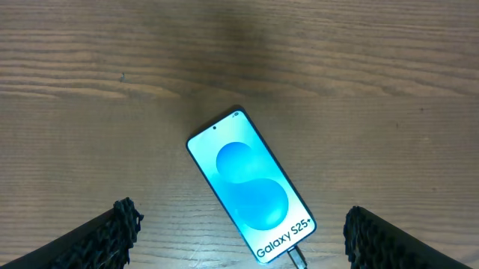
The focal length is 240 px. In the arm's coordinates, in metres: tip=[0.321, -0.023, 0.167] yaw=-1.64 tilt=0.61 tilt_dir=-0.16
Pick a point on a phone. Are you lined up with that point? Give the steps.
Phone: pixel (262, 202)
Where the gripper would land if it went straight down: (229, 189)
Offset right in the picture ≈ 0.034 m
Offset up in the picture ≈ -0.013 m
Picture right, in the arm's axes = (cos(yaw), sin(yaw)) = (cos(-1.64), sin(-1.64)) = (-0.069, -0.998)
Picture up, in the arm's axes = (-sin(yaw), cos(yaw)) = (0.998, -0.069)
Move = offset right × picture right + offset up × picture up = 0.034 × (-0.069, -0.998) + (-0.013) × (0.998, -0.069) = (-0.015, -0.033) m
Target = tip + move = (0.321, -0.023) + (-0.015, -0.033) = (0.306, -0.056) m
Distance to move = √((-0.015)² + (-0.033)²) = 0.036 m
Lined up (within 0.02 m)? 0.036 ≥ 0.02, so no
